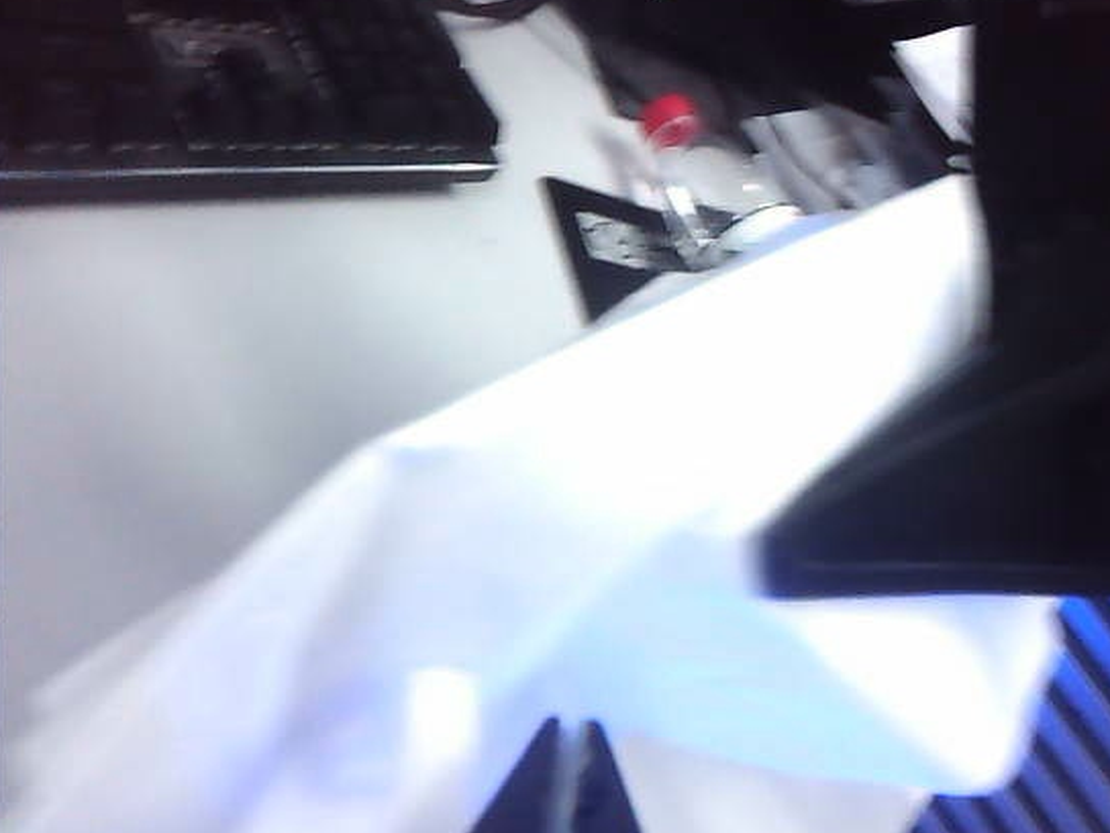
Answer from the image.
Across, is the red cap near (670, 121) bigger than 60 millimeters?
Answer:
no
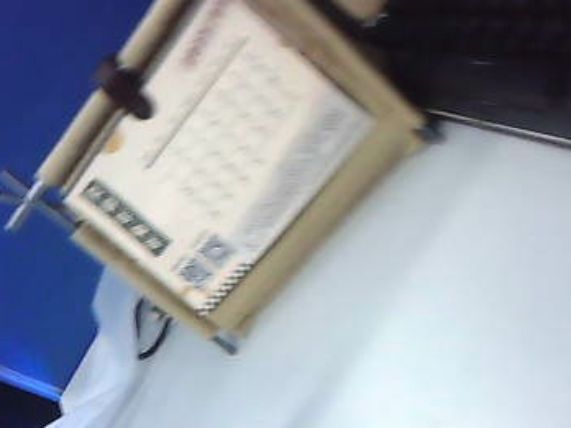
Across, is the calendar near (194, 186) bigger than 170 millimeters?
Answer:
no
